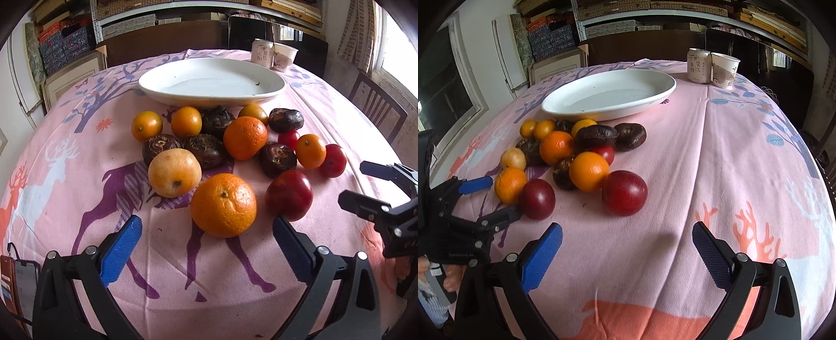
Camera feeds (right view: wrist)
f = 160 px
Input: how wide the plum at <624, 193> is, in m? Round it. Number only.
Output: 0.04
